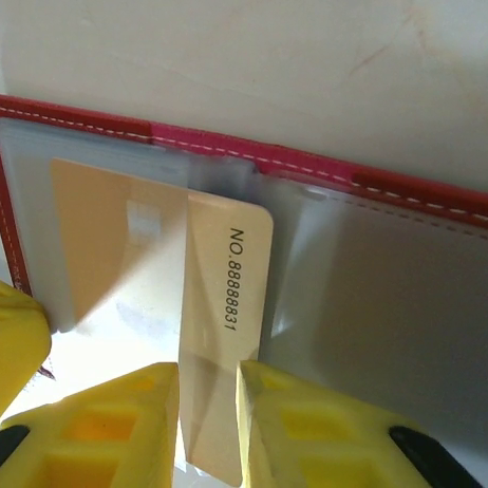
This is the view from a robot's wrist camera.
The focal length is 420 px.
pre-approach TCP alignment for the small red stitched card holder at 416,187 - 32 millimeters right, 50 millimeters up
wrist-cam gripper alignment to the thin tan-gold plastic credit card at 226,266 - 3 millimeters right, 30 millimeters up
